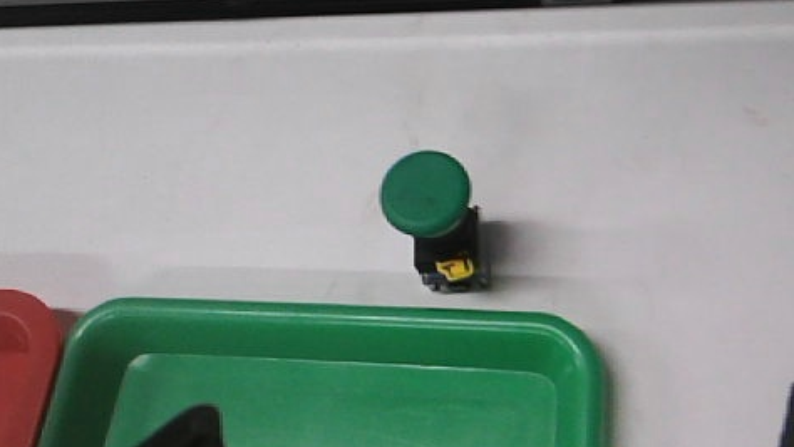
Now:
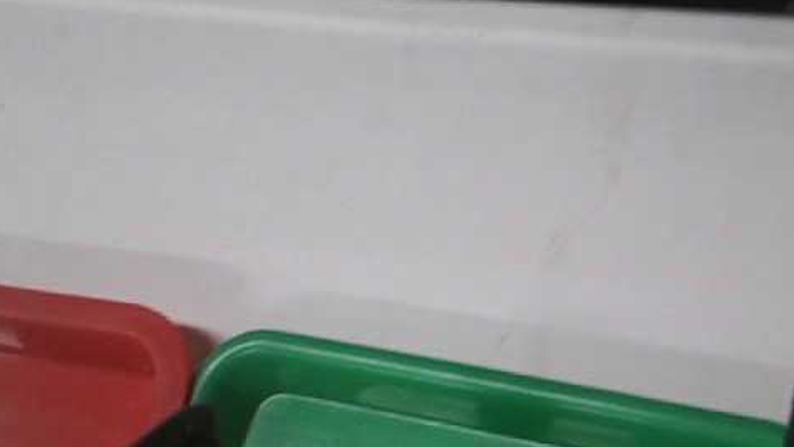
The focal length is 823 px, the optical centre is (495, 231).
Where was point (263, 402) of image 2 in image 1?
[131, 362]
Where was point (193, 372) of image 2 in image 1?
[62, 341]
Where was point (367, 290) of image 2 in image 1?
[215, 264]
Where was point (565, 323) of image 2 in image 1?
[378, 267]
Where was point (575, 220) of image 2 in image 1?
hidden
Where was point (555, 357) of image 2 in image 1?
[372, 294]
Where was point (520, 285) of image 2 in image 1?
[341, 242]
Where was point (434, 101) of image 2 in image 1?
[262, 104]
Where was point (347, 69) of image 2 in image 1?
[186, 87]
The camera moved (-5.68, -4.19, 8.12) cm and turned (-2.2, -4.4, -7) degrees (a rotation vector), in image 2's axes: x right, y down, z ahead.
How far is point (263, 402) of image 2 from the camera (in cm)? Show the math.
Match in image 1: (131, 362)
Lens distortion: small
With the camera's turn undone = (131, 362) rotated by (2.2, 4.4, 7) degrees = (195, 286)
Disparity in y = 286 - 402 = -116 px
Pixels from centre = 286 - 231 = 55 px
Depth = (focal length × move down - pixels from centre × move ahead) / disparity = (823 × (-4.19) - 55 × 8.12) / (-116) = (-3448.37 - 446.6) / (-116) = -3894.97 / (-116) = 33.6 cm
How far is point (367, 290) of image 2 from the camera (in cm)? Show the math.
Match in image 1: (215, 264)
Lens distortion: small
With the camera's turn undone = (215, 264) rotated by (2.2, 4.4, 7) degrees = (284, 202)
Disparity in y = 202 - 290 = -88 px
Pixels from centre = 202 - 231 = -29 px
Depth = (focal length × move down - pixels from centre × move ahead) / disparity = (823 × (-4.19) - (-29) × 8.12) / (-88) = (-3448.37 - (-235.48)) / (-88) = -3212.89 / (-88) = 36.5 cm
